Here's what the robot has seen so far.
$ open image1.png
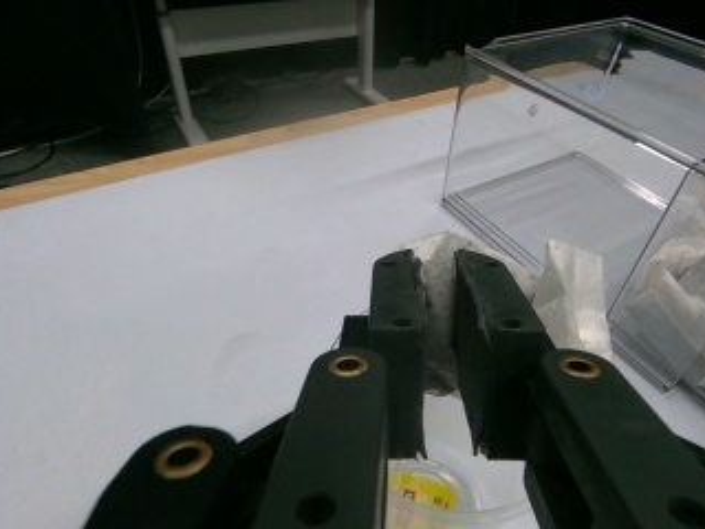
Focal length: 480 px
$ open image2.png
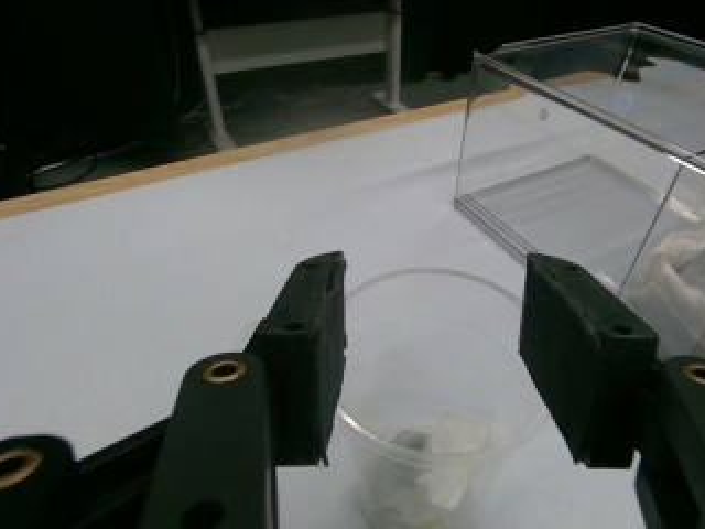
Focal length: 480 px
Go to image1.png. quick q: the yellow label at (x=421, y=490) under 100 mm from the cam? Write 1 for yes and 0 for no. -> 0
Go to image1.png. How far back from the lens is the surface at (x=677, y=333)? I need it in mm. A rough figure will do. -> 215
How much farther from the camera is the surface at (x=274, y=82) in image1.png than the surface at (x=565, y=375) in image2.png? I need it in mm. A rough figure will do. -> 2038
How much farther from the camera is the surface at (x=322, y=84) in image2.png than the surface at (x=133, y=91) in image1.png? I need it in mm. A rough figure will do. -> 720
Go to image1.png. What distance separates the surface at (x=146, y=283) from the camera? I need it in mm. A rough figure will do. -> 287
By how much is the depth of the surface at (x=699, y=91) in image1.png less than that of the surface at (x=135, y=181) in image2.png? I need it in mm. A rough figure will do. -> 102
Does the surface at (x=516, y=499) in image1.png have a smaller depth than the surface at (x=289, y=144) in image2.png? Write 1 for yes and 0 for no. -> 1
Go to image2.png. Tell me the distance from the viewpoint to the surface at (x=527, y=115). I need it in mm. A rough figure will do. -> 261
